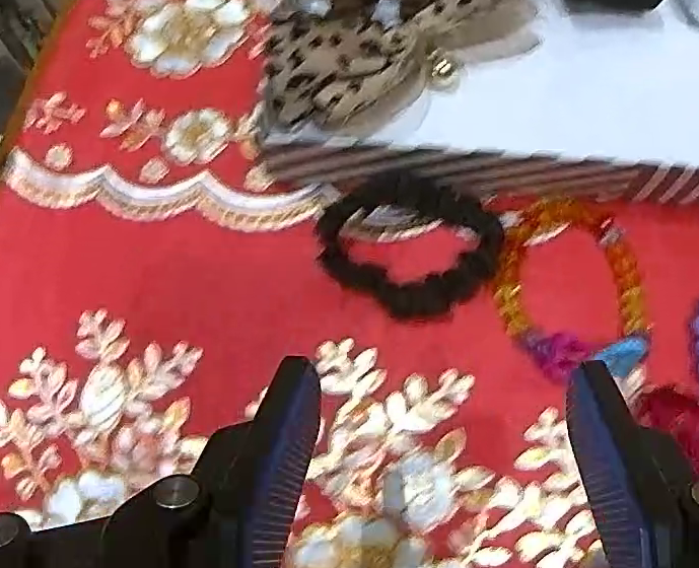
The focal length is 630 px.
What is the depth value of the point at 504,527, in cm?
Close to 21.0 cm.
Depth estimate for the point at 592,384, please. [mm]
I'd say 106 mm.
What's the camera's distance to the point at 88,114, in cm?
The point at 88,114 sits about 27.8 cm away.
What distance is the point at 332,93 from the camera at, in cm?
24.0 cm, roughly.
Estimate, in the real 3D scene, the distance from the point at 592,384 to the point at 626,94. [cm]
Around 20.7 cm, point to point.
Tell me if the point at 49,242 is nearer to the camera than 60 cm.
yes
